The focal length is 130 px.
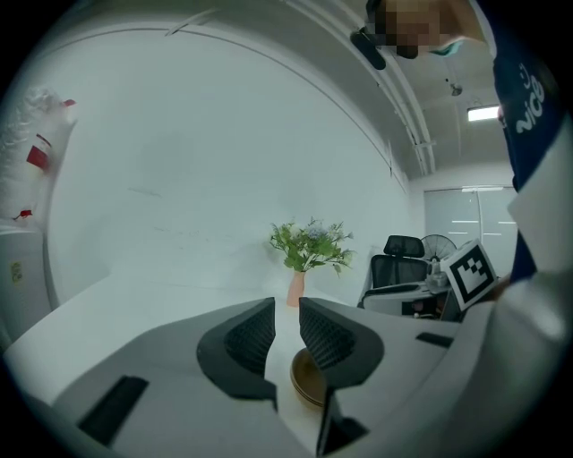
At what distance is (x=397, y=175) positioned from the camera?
165.2 cm

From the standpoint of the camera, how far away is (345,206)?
2.787 feet

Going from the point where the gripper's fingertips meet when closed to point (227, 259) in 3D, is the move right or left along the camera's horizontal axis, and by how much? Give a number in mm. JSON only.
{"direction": "left", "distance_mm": 229}

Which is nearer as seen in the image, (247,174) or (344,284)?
(247,174)

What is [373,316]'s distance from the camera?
0.066 meters

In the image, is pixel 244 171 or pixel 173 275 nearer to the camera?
pixel 173 275

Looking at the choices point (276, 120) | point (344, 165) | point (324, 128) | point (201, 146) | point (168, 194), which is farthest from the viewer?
point (344, 165)

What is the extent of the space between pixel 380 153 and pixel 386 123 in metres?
1.105

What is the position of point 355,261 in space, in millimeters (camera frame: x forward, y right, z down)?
(935, 525, 241)

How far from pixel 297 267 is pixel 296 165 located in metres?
0.494

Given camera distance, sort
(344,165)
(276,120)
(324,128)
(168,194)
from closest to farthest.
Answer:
(168,194), (276,120), (324,128), (344,165)

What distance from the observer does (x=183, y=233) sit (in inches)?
15.65

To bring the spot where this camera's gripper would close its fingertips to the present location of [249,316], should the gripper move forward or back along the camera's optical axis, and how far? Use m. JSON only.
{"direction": "back", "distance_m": 0.030}

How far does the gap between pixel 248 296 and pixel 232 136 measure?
25.23 inches

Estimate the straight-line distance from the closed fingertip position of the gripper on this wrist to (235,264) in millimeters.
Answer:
445

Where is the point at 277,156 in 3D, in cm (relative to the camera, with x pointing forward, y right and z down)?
(57.9, -4.2, -34.3)

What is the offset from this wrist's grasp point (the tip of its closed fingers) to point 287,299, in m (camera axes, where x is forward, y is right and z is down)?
(0.346, -0.002, 0.199)

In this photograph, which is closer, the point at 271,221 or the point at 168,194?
the point at 168,194

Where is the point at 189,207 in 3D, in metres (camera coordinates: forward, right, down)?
(0.407, -0.336, -0.079)

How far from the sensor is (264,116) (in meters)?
0.539

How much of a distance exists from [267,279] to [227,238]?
0.806ft

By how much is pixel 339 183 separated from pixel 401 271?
935 millimetres

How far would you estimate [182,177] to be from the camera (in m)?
0.387

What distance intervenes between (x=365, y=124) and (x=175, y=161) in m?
1.762

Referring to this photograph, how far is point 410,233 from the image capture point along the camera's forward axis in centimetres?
207.2

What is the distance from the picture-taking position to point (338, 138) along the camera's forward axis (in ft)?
2.749

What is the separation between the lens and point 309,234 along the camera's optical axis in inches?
16.92
